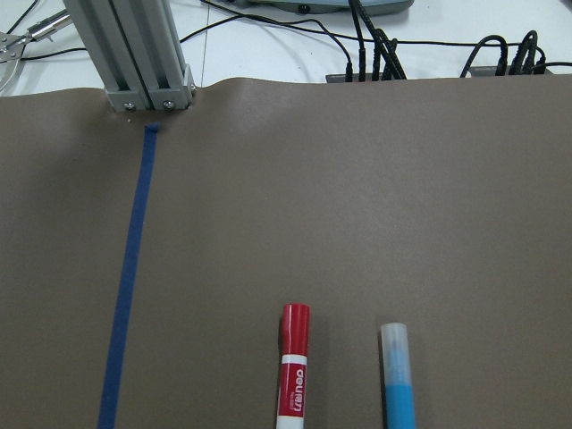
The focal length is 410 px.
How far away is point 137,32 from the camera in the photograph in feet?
0.958

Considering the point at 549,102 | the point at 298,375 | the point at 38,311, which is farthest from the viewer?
the point at 549,102

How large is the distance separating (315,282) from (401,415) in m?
0.094

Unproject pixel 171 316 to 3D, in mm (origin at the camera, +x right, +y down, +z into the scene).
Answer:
(-76, 68, 271)

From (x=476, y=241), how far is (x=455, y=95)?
14.4 cm

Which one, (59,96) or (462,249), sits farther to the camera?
(59,96)

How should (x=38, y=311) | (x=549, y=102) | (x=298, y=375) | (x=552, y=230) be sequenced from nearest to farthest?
(x=298, y=375), (x=38, y=311), (x=552, y=230), (x=549, y=102)

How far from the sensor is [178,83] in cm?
33.3

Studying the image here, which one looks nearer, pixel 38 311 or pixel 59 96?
pixel 38 311

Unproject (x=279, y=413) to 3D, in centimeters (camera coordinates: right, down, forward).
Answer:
(-0.4, 11.3, 23.2)

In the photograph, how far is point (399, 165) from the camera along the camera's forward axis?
327mm

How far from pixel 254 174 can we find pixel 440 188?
14.4 centimetres

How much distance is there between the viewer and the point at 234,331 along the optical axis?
265 millimetres

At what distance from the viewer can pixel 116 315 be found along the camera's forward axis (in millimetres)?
272

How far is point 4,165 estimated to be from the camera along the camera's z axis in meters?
0.336

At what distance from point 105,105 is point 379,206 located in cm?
25.0

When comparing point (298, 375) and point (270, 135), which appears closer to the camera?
point (298, 375)

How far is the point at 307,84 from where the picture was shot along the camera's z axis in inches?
14.65

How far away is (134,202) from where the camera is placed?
31.5 cm

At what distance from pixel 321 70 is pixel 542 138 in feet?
0.927

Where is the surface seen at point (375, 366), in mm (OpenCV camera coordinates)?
(55, 94, 253)

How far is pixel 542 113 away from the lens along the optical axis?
1.152 ft

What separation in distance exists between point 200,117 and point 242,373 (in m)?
0.211
